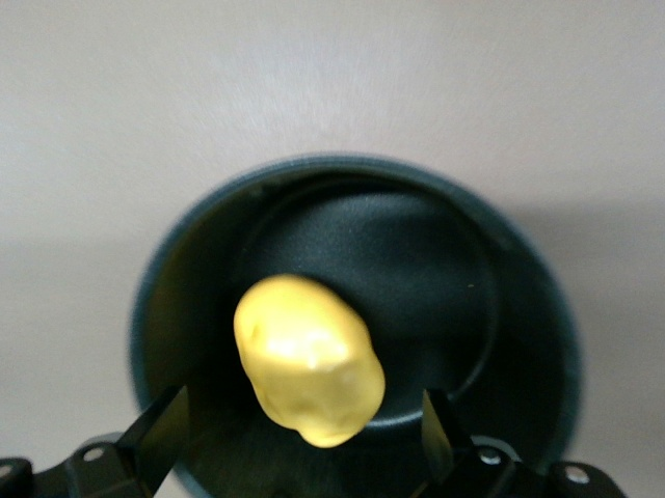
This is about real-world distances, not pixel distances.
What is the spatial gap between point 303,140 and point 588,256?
16.2 centimetres

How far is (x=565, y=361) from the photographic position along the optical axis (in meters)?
0.14

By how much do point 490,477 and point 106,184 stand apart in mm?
244

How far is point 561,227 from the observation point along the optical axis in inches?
8.16

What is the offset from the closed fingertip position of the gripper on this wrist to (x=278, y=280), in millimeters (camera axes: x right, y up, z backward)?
(-18, 44, -44)

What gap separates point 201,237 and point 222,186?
0.180 feet

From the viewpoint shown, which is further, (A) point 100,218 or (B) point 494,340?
(A) point 100,218

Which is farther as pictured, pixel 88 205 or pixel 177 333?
pixel 88 205

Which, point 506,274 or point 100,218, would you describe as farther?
point 100,218

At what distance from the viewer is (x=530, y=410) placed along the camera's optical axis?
0.17m

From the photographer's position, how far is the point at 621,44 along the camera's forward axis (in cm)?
18.8

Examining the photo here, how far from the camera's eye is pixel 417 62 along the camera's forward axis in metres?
0.20

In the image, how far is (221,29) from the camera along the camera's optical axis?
0.21 metres

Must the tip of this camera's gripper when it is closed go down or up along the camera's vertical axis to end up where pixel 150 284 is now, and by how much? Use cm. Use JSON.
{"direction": "up", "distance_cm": 4.5}

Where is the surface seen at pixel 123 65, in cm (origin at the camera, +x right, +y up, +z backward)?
(-11.8, 10.3, -22.3)

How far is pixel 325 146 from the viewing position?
214 mm

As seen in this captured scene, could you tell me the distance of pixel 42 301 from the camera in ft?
0.86

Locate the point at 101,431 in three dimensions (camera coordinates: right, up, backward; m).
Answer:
(-0.163, -0.126, -0.278)

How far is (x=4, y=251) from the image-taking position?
0.846 ft

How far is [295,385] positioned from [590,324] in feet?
0.53

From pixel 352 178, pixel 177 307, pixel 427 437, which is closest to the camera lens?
pixel 427 437

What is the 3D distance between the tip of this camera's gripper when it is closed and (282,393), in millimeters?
36

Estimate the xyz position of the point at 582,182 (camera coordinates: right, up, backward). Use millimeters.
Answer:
(126, 35, -202)

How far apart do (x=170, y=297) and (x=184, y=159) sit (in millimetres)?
85

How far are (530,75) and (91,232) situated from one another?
26.3 centimetres

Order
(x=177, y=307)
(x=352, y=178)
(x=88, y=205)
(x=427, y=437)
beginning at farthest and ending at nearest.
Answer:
(x=88, y=205), (x=352, y=178), (x=177, y=307), (x=427, y=437)

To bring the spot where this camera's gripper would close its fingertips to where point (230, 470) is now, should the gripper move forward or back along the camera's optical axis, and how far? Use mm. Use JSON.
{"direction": "forward", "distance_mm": 31}
